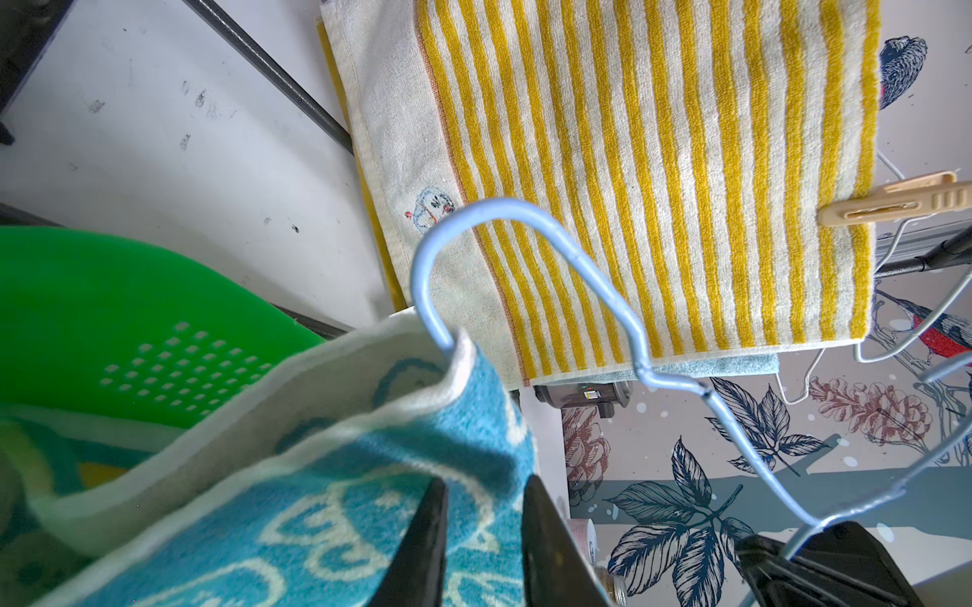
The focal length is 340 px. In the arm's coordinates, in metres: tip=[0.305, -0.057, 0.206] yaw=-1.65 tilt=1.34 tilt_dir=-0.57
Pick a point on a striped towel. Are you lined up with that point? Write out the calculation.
Striped towel: pixel (680, 123)
Spot straight below the gripper: (484, 489)
Error right in the image ≈ 0.065 m
Error up in the image ≈ 0.184 m
Image right, in the arm's axes = (cos(yaw), sin(yaw)) = (cos(-1.65), sin(-1.65)) = (-0.079, -0.997)
Image up, in the arm's axes = (-sin(yaw), cos(yaw)) = (0.997, -0.079)
Move = error right * image right + error up * image up = 0.065 * (-0.079, -0.997) + 0.184 * (0.997, -0.079) = (0.178, -0.079) m
Target = tip + move = (0.305, -0.057) + (0.178, -0.079) = (0.483, -0.136) m
Distance to move = sqrt(0.178^2 + (-0.079)^2) = 0.195 m
Lined up (within 0.02 m)? 0.195 >= 0.02, so no
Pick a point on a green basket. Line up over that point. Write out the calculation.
Green basket: pixel (133, 338)
Spot straight below the gripper: (484, 489)
Error right in the image ≈ -0.050 m
Error up in the image ≈ 0.050 m
Image right, in the arm's axes = (cos(yaw), sin(yaw)) = (cos(-1.65), sin(-1.65)) = (-0.079, -0.997)
Image up, in the arm's axes = (-sin(yaw), cos(yaw)) = (0.997, -0.079)
Move = error right * image right + error up * image up = -0.050 * (-0.079, -0.997) + 0.050 * (0.997, -0.079) = (0.054, 0.046) m
Target = tip + move = (0.305, -0.057) + (0.054, 0.046) = (0.359, -0.011) m
Distance to move = sqrt(0.054^2 + 0.046^2) = 0.071 m
Already lined up (within 0.02 m)? 0.071 >= 0.02, so no
